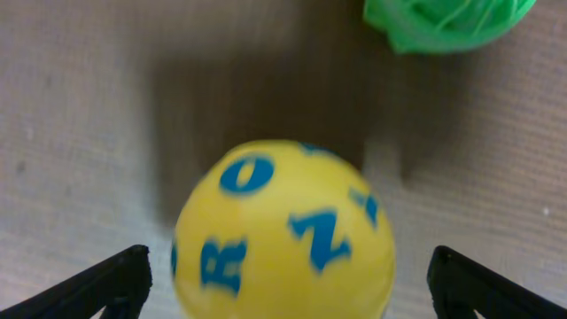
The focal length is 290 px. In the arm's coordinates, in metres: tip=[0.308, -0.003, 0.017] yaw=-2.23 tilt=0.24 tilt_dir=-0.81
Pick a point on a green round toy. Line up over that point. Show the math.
Green round toy: pixel (428, 26)
Spot straight below the gripper: (281, 223)
Offset right in the image ≈ 0.041 m
Offset up in the image ≈ 0.074 m
Image right, in the arm's axes = (cos(yaw), sin(yaw)) = (cos(-2.23), sin(-2.23)) = (-0.612, -0.790)
Image up, in the arm's axes = (-sin(yaw), cos(yaw)) = (0.790, -0.612)
Move = offset right × image right + offset up × image up = 0.041 × (-0.612, -0.790) + 0.074 × (0.790, -0.612) = (0.033, -0.078) m
Goal = tip + move = (0.308, -0.003) + (0.033, -0.078) = (0.341, -0.081) m
Length of the move = √(0.033² + (-0.078)²) = 0.085 m
Lined up to begin with (within 0.02 m)? 0.085 ≥ 0.02, so no
